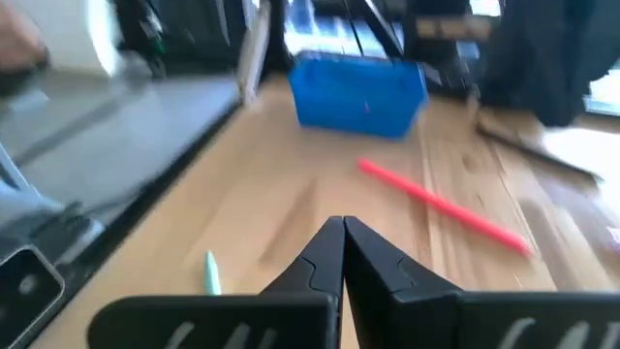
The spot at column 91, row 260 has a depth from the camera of 21.5 cm.
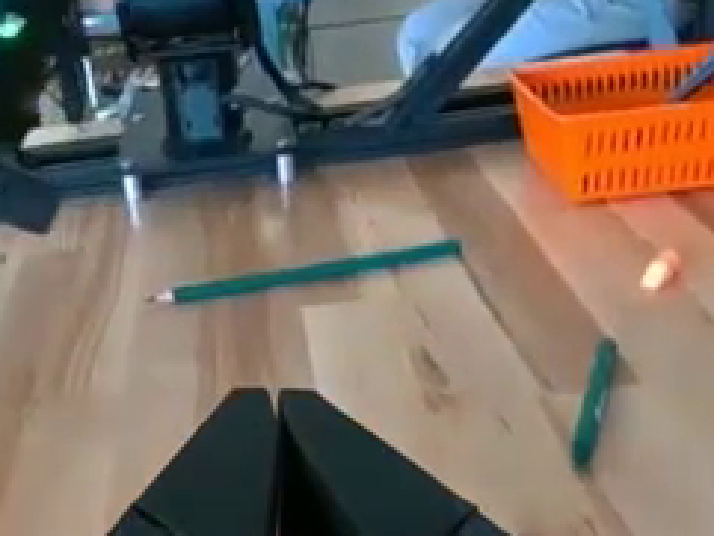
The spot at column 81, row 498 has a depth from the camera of 36.4 cm.
